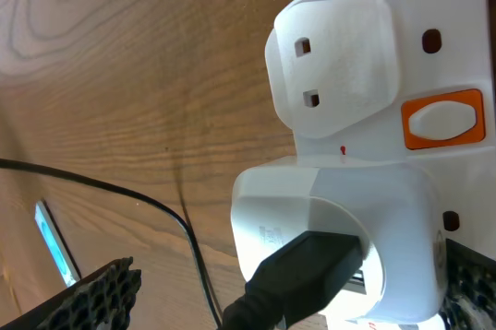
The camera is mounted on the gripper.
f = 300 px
(1) How far is the orange switch in front of your fingers, counting only the direction they point? I need it in mm.
Solution: Approx. 17 mm.
(2) I need to know whether the white rounded adapter block seen at x=332, y=59 is less than 31 mm from the hand's fingertips.
Solution: No.
(3) To grab the orange switch, do I steer left or right?
Solution: Right.
(4) Based on the wrist camera, what up or down move of the end effector aligns it with the orange switch? I need it in mm.
Solution: Up: 48 mm.
